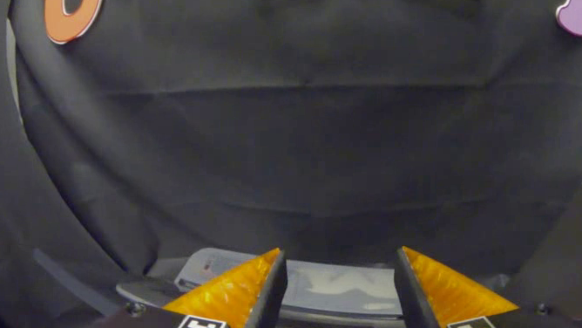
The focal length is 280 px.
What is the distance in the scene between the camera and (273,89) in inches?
17.71

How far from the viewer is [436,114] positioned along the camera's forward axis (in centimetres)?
42.0

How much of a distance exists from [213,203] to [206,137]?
22.2 cm

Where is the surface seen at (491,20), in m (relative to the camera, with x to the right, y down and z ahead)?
(0.297, -0.253, 0.291)

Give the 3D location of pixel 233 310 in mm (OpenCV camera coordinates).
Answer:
(-26, 66, 95)

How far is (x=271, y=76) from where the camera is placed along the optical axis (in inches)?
17.14

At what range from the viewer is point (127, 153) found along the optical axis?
635 mm

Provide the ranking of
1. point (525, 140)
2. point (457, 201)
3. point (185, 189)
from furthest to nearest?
point (185, 189), point (457, 201), point (525, 140)

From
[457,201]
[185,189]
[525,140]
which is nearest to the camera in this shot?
[525,140]

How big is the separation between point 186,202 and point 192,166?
15.8 centimetres

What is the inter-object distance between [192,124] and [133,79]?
0.576ft

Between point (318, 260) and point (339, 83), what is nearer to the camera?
point (339, 83)

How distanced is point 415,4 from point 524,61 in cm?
22.7

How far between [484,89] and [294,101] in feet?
1.074

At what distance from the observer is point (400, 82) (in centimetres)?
39.7

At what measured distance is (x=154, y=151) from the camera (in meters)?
0.607

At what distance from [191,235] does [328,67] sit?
2.272ft

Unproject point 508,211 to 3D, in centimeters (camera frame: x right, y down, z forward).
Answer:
(52.3, 15.0, 53.0)

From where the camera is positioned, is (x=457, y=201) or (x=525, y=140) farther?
(x=457, y=201)

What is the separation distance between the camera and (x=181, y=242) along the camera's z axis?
2.805 ft

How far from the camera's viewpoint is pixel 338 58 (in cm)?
39.3

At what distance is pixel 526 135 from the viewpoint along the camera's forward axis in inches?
15.83
